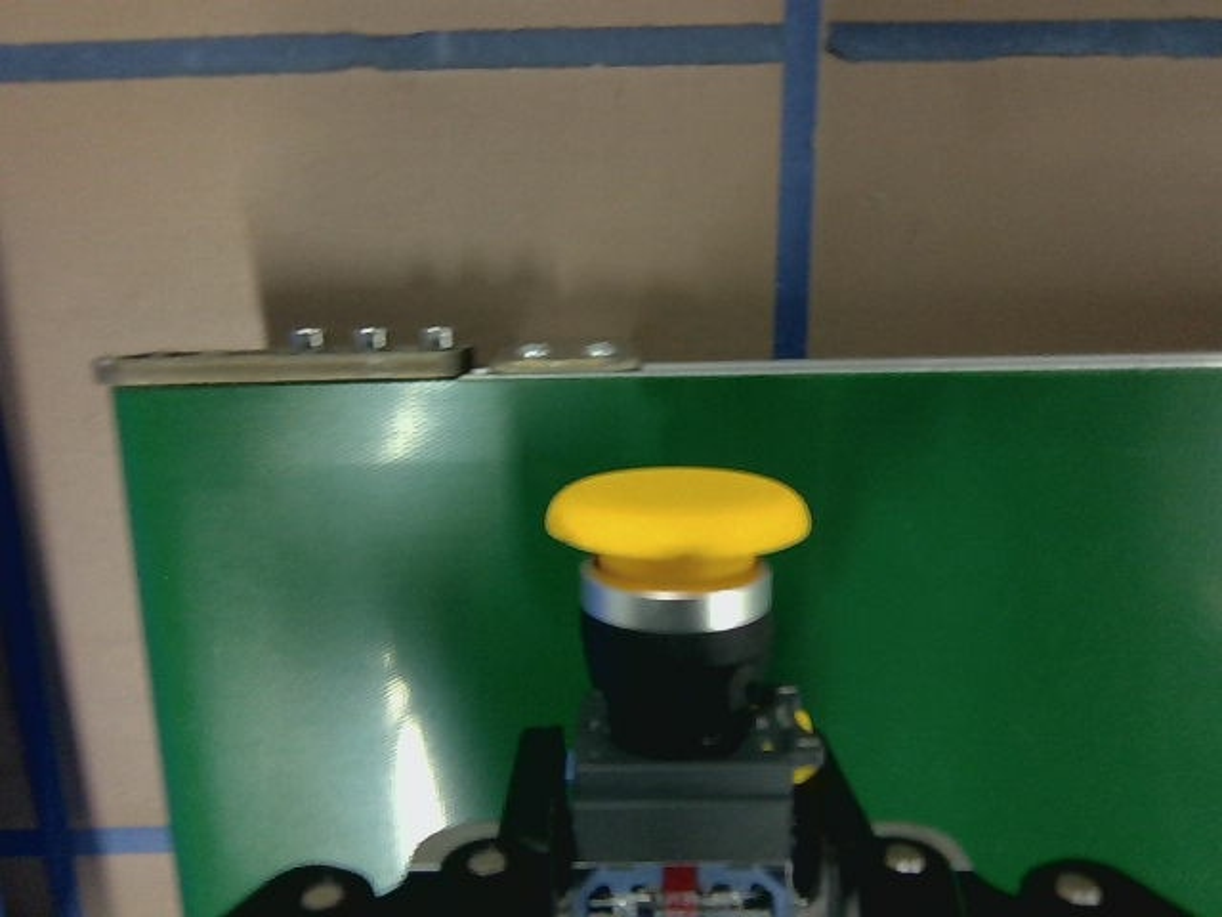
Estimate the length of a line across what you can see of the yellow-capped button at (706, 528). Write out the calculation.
Real size ≈ 4.5 cm
Endpoints: (547, 528), (810, 528)
Apparent size = 810 − 547 = 263 px
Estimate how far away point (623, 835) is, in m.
0.131
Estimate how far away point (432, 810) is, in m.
0.215
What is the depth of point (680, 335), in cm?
25.9
